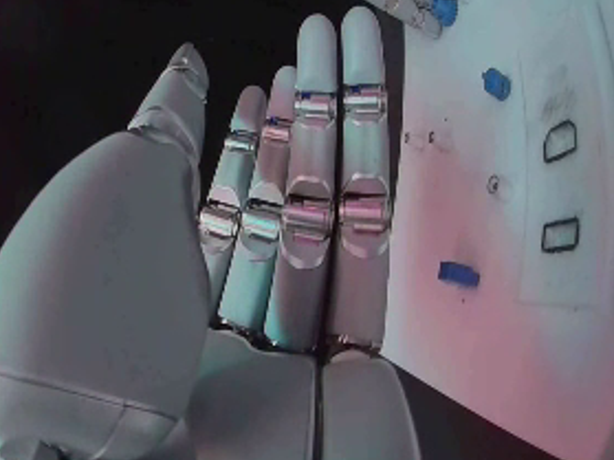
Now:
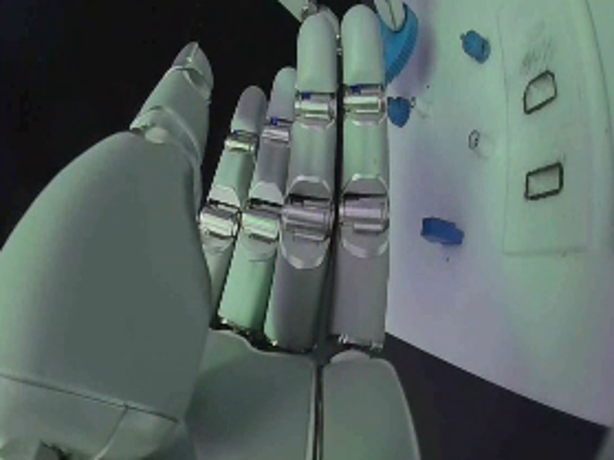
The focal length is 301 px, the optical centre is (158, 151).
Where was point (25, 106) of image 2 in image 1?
[35, 124]
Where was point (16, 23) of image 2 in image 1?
[25, 39]
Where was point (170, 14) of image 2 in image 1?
[180, 31]
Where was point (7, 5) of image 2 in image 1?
[16, 21]
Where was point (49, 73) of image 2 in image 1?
[59, 91]
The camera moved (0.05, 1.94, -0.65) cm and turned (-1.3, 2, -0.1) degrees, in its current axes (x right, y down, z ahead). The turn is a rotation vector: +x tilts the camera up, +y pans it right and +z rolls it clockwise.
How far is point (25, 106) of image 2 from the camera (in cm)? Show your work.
In image 1: (35, 124)
Lens distortion: too large to triangulate
Depth by eye ≈ 72.6 cm
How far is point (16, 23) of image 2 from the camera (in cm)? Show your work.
In image 1: (25, 39)
Lens distortion: too large to triangulate
Depth by eye ≈ 77.3 cm
